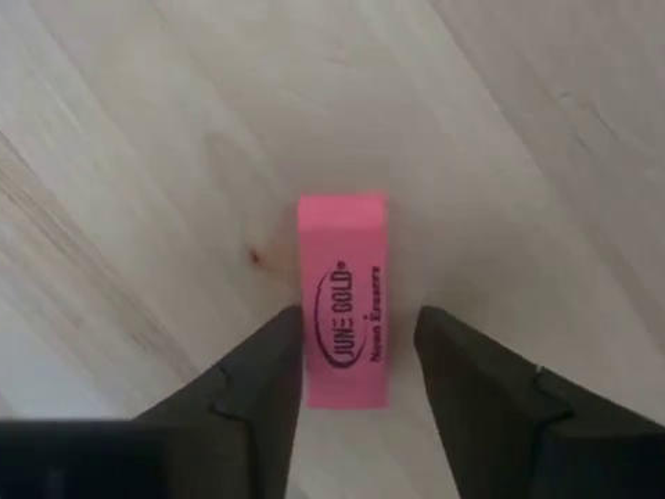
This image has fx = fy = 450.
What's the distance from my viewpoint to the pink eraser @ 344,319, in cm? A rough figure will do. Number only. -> 9
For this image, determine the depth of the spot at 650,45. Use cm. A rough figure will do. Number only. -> 9
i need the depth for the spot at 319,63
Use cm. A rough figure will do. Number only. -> 8
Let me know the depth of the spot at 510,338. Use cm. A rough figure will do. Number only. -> 10
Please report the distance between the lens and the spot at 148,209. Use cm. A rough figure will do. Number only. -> 9
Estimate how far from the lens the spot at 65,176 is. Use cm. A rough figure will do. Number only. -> 9
